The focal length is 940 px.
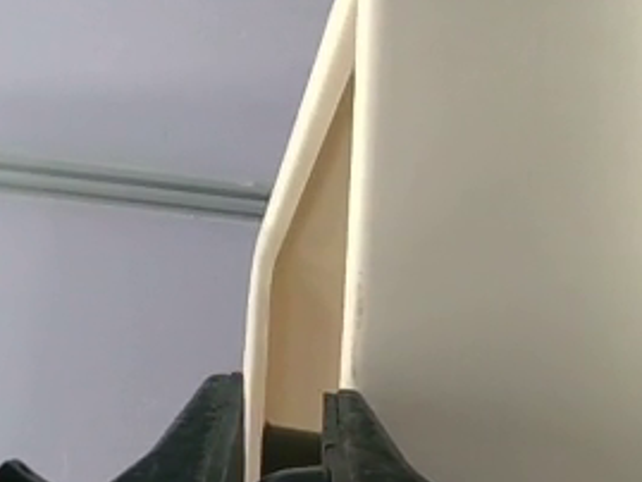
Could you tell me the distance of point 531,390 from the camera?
0.514 feet

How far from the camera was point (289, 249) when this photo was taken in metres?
0.376

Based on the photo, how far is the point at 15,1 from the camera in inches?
31.02

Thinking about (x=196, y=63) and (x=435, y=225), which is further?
(x=196, y=63)

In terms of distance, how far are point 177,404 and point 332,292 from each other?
0.551 metres

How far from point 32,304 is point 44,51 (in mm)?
256

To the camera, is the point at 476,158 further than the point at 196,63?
No

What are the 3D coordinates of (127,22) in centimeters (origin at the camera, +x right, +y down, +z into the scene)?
(-16.6, -18.6, 80.7)

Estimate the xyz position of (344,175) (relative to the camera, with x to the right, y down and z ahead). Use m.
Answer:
(0.008, -0.021, 0.312)

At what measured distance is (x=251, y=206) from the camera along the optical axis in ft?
3.325

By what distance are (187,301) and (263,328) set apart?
59.1cm

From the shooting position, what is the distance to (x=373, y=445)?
111 mm

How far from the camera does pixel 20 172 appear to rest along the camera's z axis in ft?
3.212

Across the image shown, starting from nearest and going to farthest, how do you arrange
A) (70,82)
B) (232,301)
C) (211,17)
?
(211,17) → (70,82) → (232,301)

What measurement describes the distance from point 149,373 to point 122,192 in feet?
0.665

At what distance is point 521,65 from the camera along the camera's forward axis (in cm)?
17.9

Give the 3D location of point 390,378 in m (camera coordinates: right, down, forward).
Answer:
(0.011, 0.023, 0.156)

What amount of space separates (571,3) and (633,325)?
0.066 metres

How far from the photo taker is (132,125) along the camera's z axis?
3.054 ft

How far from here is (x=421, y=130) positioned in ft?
0.565

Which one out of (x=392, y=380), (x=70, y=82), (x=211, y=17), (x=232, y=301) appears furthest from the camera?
(x=232, y=301)

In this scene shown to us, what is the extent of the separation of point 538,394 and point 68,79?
2.587 feet
